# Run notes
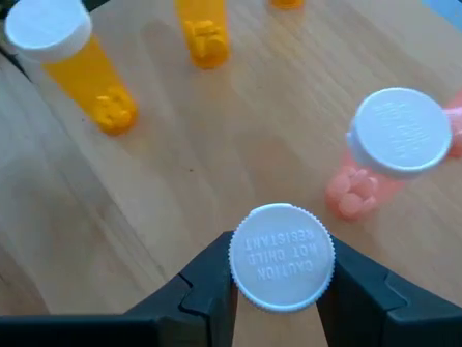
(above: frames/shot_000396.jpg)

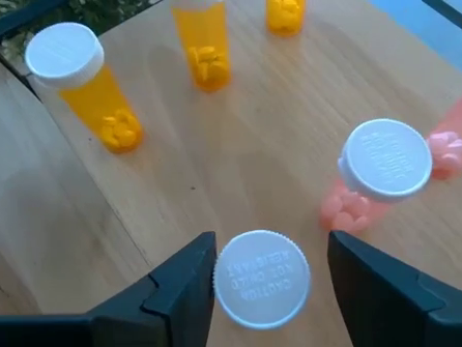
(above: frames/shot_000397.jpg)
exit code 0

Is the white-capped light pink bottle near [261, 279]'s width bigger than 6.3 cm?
no
